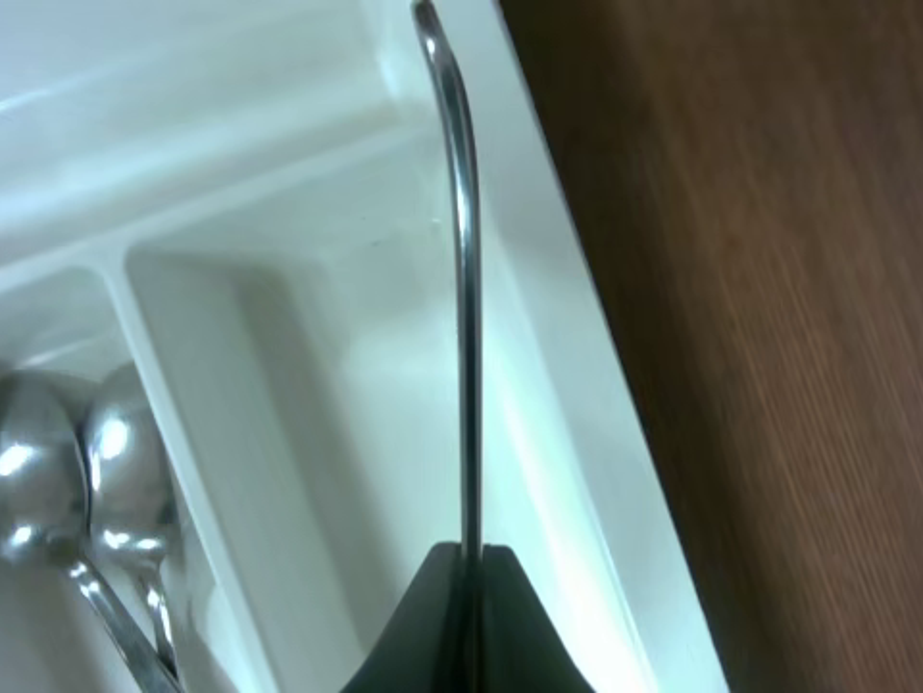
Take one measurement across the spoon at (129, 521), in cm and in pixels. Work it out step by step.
Actual size ≈ 2.7 cm
Opposite edges: (92, 525), (176, 517)
Apparent size = √((176 − 92)² + (525 − 517)²) = 84 px
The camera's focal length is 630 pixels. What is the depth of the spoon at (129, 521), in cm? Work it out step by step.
Depth = focal length × actual size / apparent size = 630 × 2.7 / 84 = 20.2 cm
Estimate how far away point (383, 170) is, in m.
0.181
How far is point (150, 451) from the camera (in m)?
0.205
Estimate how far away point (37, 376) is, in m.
0.210
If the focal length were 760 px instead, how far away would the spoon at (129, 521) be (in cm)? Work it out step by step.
Depth = focal length × actual size / apparent size = 760 × 2.7 / 84 = 24.4 cm
